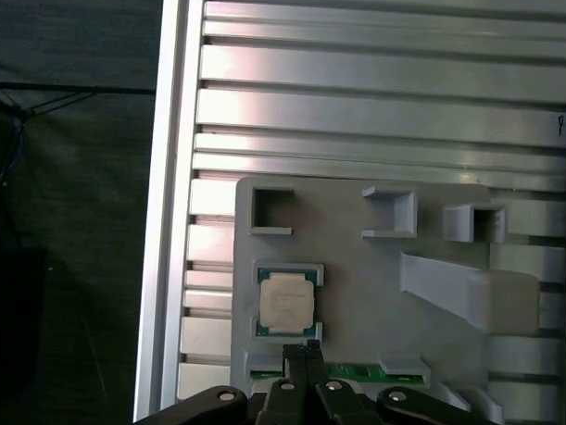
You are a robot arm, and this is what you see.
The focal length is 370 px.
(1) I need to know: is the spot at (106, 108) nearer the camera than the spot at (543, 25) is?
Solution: no
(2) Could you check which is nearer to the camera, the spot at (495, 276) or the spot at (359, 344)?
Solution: the spot at (495, 276)
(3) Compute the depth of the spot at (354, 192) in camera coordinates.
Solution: about 0.314 m
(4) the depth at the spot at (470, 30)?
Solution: about 0.327 m
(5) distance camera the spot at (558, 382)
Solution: about 0.315 m
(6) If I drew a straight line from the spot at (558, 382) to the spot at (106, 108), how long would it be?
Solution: about 1.303 m
